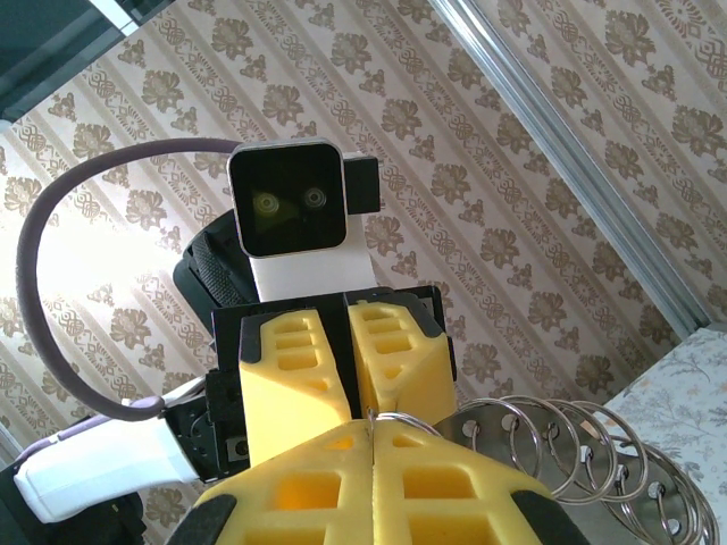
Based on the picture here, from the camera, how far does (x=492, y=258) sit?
748 mm

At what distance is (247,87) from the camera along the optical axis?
0.72 m

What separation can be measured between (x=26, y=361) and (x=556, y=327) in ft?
2.90

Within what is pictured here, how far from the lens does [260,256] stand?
0.17 m

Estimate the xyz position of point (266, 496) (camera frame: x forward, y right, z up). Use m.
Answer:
(0.064, -0.015, -0.033)

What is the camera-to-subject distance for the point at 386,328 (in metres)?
0.14

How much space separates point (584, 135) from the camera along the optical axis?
0.69 m

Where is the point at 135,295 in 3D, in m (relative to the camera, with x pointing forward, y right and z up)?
(0.727, -0.381, -0.039)

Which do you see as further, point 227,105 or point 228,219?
point 227,105

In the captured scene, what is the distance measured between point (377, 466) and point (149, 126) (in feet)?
2.58

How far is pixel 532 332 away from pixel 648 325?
205 mm

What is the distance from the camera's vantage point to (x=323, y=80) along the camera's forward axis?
73.0 cm

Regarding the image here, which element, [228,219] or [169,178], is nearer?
[228,219]

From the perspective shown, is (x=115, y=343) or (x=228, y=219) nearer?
(x=228, y=219)

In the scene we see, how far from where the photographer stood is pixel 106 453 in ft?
1.07

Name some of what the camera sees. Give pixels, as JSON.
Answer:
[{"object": "keyring", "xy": [506, 403]}]

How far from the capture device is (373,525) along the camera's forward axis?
2.25 inches

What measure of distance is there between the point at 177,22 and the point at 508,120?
0.57 metres
